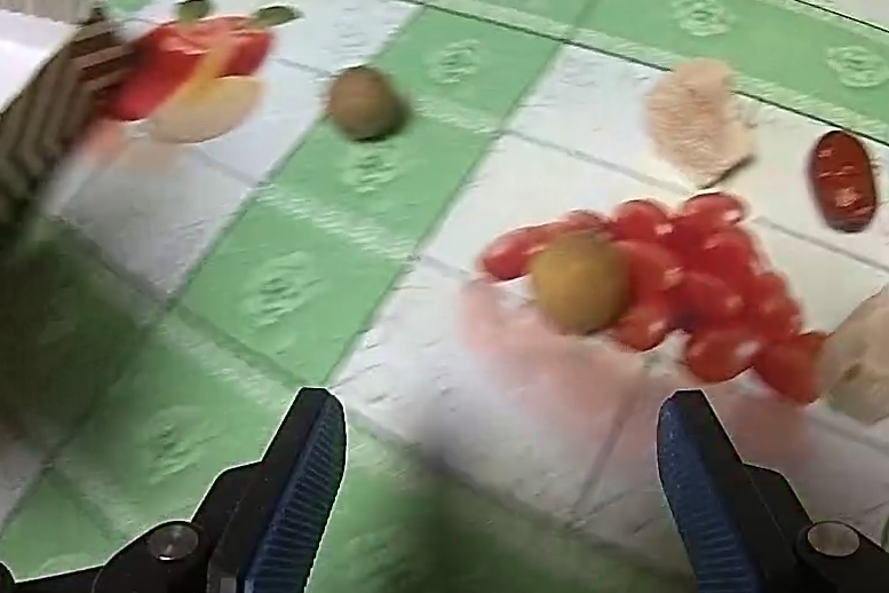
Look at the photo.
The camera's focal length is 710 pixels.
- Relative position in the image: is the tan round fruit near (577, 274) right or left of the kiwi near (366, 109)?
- right
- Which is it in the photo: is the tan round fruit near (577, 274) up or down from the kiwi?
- down
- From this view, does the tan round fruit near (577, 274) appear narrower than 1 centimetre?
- no
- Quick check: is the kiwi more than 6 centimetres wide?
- no
